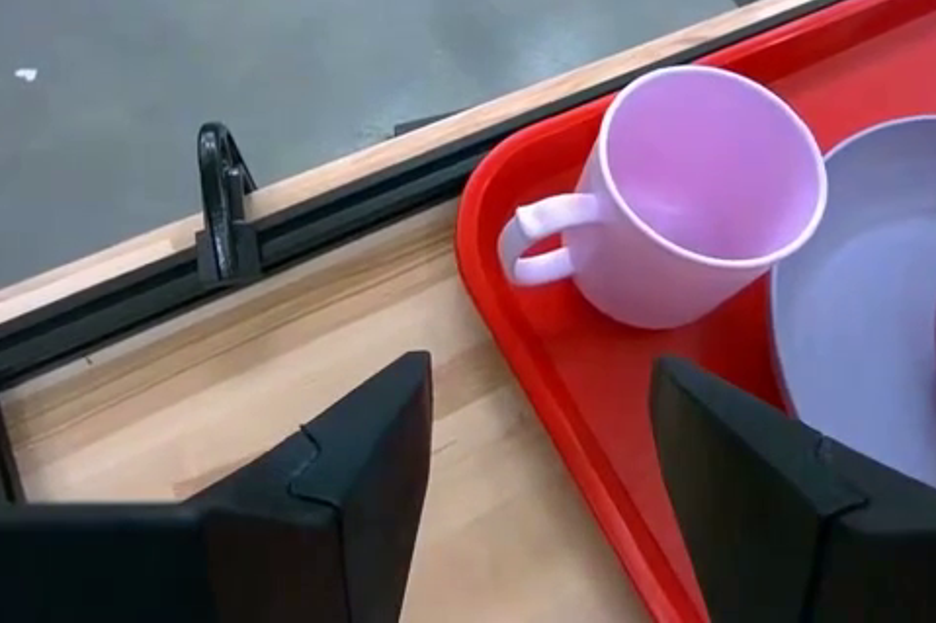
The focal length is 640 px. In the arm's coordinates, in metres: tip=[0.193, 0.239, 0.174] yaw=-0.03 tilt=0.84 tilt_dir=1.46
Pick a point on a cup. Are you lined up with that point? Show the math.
Cup: at (694, 204)
Going straight down, the gripper lands at: (478, 520)
Gap right in the picture: about 0.100 m
Gap up in the picture: about 0.142 m
Picture right, in the arm's axes = (cos(yaw), sin(yaw)) = (cos(-0.03), sin(-0.03)) = (1.000, -0.030)
Picture up, in the arm's axes = (-sin(yaw), cos(yaw)) = (0.030, 1.000)
Move = gap right * picture right + gap up * picture up = 0.100 * (1.000, -0.030) + 0.142 * (0.030, 1.000) = (0.104, 0.139) m
Goal = tip + move = (0.193, 0.239) + (0.104, 0.139) = (0.297, 0.378) m
Length of the move = sqrt(0.104^2 + 0.139^2) = 0.174 m
Lined up (within 0.02 m)? 0.174 >= 0.02, so no
